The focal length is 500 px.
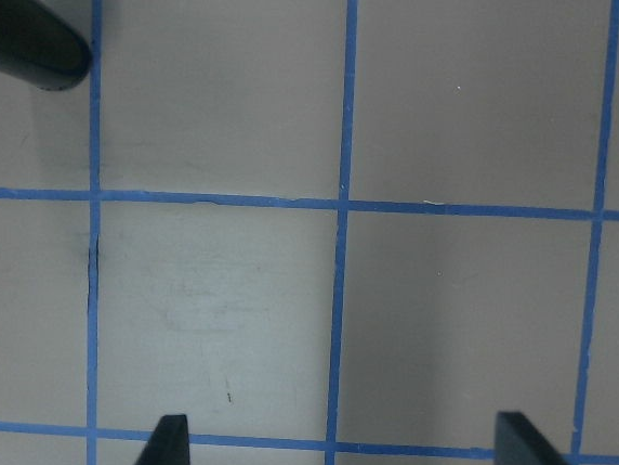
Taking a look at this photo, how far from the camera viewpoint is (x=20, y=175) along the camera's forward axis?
48.3 centimetres

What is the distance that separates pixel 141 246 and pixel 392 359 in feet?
0.88

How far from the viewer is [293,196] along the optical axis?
0.48m

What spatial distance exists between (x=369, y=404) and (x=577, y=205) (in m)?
0.28

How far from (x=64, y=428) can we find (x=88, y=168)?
262mm

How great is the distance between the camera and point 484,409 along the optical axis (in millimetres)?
488

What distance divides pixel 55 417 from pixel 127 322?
12.4cm

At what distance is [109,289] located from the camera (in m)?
0.49

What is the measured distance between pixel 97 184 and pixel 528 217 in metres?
0.41

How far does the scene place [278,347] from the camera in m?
0.49

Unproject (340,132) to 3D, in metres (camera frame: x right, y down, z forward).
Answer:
(0.029, -0.094, 0.476)

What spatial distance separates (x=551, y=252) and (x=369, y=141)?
0.664 ft

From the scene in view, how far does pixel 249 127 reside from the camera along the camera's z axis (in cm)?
47.7

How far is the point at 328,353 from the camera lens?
1.600 feet

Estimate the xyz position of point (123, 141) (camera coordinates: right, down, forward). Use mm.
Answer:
(-178, -87, 480)

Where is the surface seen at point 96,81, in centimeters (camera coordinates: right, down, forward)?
(-20.3, -14.4, 47.8)

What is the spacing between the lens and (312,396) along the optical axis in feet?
1.61

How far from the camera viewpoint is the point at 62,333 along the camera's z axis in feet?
1.61
